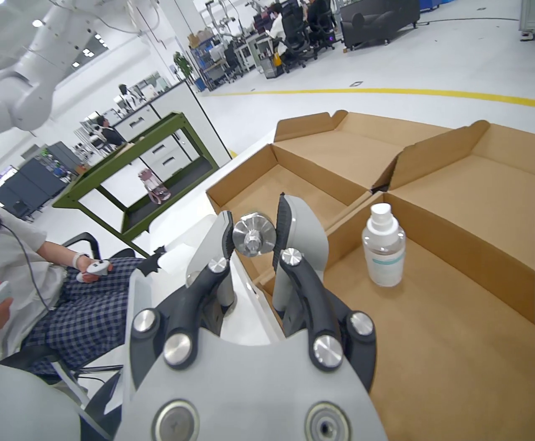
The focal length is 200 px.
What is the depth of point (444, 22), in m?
2.48
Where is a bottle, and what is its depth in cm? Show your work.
Position in the image: (384, 250)
Opposite edges: (363, 248), (405, 242)
Apparent span = √((405 − 363)² + (248 − 242)²) = 42 px
True span ≈ 4.0 cm
Distance = focal length × true span ÷ apparent span = 200 × 4.0 ÷ 42 = 19.0 cm
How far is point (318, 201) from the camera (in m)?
0.40
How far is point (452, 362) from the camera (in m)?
0.17
